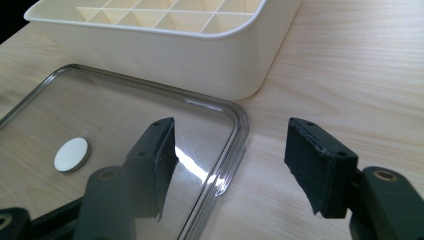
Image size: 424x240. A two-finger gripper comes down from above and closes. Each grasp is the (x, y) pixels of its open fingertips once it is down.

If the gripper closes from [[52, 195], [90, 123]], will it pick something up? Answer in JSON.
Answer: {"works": true}

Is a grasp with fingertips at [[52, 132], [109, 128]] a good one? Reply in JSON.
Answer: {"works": false, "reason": "misses"}

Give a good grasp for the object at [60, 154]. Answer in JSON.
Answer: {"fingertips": [[54, 182], [94, 131]]}

